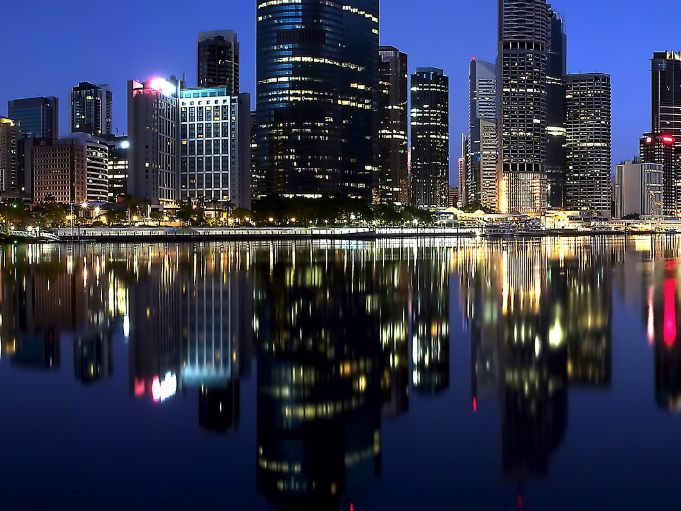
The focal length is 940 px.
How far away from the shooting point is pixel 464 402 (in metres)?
14.5

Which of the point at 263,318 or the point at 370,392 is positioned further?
the point at 263,318

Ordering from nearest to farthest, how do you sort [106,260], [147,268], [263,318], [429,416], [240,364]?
[429,416] < [240,364] < [263,318] < [147,268] < [106,260]

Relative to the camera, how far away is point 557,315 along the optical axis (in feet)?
91.7

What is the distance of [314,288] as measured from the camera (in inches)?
1487

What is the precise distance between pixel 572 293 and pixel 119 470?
2889cm

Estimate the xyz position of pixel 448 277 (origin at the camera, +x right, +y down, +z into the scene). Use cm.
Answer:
(541, 110, 4756)

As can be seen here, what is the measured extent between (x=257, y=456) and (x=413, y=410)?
3.37m

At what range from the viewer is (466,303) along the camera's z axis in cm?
3171

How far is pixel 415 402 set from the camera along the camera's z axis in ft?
47.5

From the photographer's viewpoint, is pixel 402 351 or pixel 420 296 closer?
pixel 402 351

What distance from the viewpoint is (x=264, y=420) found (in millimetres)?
13176

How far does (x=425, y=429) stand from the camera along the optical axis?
12.7 metres

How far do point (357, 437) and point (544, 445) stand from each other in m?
2.36

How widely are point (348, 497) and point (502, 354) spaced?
34.3 feet

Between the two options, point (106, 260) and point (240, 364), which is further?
point (106, 260)

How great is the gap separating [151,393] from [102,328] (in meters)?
9.21

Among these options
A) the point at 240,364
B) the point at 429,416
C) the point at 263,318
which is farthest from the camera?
the point at 263,318

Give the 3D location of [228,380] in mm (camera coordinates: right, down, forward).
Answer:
(-1943, 2159, 16340)

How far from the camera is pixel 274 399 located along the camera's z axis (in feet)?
47.9

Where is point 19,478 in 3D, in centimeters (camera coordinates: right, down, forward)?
(-345, 239, 1009)

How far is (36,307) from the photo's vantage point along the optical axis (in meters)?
29.2

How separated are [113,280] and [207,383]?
27728 mm
